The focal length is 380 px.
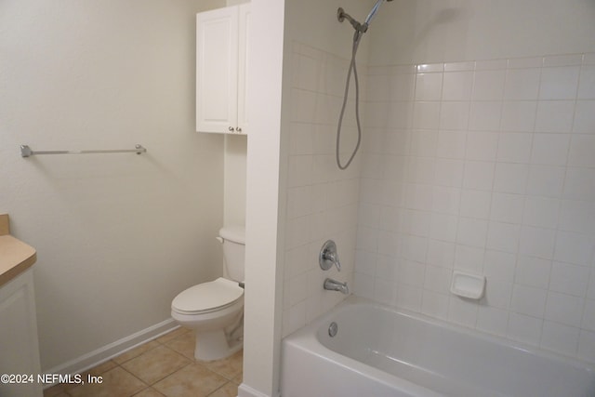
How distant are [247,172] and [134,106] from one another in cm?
101

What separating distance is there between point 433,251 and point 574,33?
3.98 feet

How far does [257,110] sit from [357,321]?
1371mm

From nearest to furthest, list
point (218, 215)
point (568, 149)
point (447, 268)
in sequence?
point (568, 149), point (447, 268), point (218, 215)

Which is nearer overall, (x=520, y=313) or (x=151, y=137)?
(x=520, y=313)

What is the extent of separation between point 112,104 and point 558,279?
98.9 inches

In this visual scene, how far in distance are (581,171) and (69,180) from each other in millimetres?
2528

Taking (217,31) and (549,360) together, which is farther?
(217,31)

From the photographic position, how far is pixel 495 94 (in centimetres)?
187

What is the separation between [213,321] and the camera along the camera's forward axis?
2.21 m

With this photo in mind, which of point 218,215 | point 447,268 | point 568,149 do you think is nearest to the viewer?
point 568,149

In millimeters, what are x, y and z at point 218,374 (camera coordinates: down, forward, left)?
(1039, 2230, 465)

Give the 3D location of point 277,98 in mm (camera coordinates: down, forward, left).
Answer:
(-430, 1616, 86)

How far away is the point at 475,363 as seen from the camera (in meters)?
1.97

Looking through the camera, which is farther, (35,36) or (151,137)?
(151,137)

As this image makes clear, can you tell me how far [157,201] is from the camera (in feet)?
8.17

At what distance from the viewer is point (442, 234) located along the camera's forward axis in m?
2.08

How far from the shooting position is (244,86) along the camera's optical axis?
2.32 meters

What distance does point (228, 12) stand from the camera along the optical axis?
2.32m

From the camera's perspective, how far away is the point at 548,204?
1.78 meters

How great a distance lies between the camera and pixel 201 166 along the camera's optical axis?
8.99ft

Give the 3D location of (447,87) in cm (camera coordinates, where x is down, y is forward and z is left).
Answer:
(-58, 199, -79)

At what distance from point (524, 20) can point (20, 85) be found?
2.40 metres
